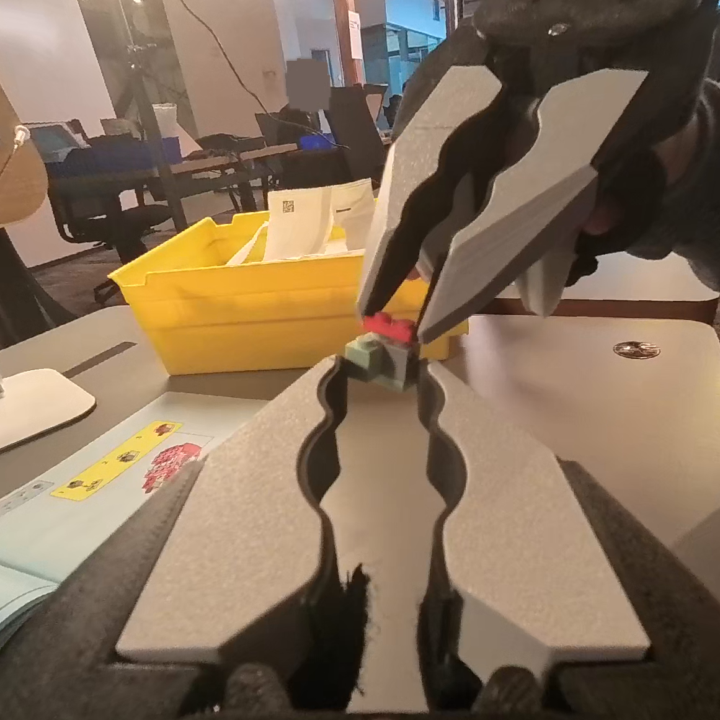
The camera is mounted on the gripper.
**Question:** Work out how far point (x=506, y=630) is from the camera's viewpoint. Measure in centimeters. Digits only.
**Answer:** 6.1

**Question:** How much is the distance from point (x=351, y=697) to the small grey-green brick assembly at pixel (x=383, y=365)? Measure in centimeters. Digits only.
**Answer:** 13.0

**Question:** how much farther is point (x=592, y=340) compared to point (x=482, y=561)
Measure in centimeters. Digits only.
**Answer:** 36.3

